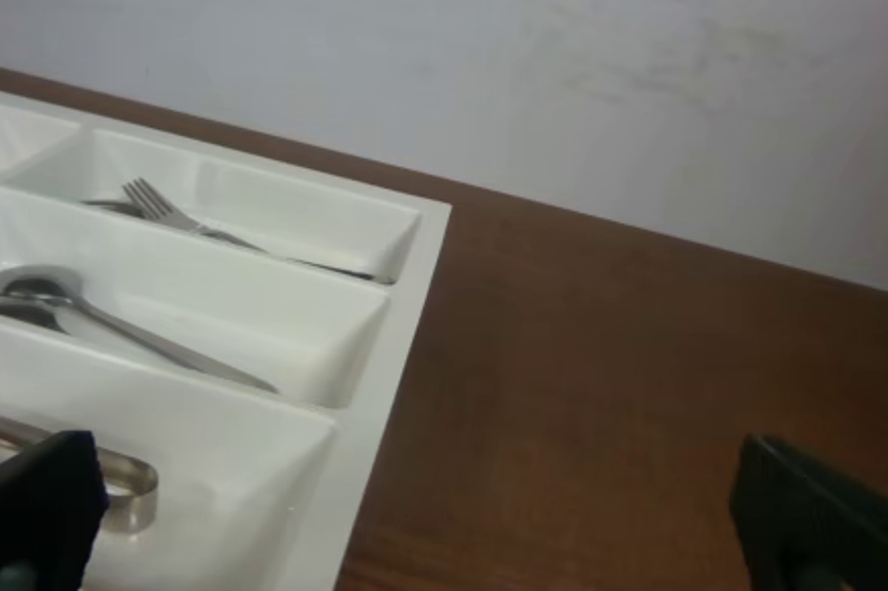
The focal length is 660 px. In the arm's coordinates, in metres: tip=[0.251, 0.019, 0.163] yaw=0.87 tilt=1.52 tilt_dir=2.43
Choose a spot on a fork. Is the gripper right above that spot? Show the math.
Fork: at (147, 198)
Where the gripper would land: below the image
Offset right in the image: about -0.163 m
Offset up in the image: about 0.357 m
Image right, in the arm's axes = (cos(yaw), sin(yaw)) = (cos(0.87), sin(0.87)) = (0.645, 0.764)
Image up, in the arm's axes = (-sin(yaw), cos(yaw)) = (-0.764, 0.645)
Move = offset right * image right + offset up * image up = -0.163 * (0.645, 0.764) + 0.357 * (-0.764, 0.645) = (-0.378, 0.106) m
Target = tip + move = (0.251, 0.019) + (-0.378, 0.106) = (-0.127, 0.125) m
Length of the move = sqrt((-0.378)^2 + 0.106^2) = 0.393 m
Lined up (within 0.02 m)? 0.393 >= 0.02, so no
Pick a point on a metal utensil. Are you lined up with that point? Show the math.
Metal utensil: at (47, 285)
Where the gripper would land: below the image
Offset right in the image: about -0.176 m
Offset up in the image: about 0.239 m
Image right, in the arm's axes = (cos(yaw), sin(yaw)) = (cos(0.87), sin(0.87)) = (0.645, 0.764)
Image up, in the arm's axes = (-sin(yaw), cos(yaw)) = (-0.764, 0.645)
Move = offset right * image right + offset up * image up = -0.176 * (0.645, 0.764) + 0.239 * (-0.764, 0.645) = (-0.296, 0.020) m
Target = tip + move = (0.251, 0.019) + (-0.296, 0.020) = (-0.045, 0.039) m
Length of the move = sqrt((-0.296)^2 + 0.020^2) = 0.297 m
Lined up (within 0.02 m)? 0.297 >= 0.02, so no
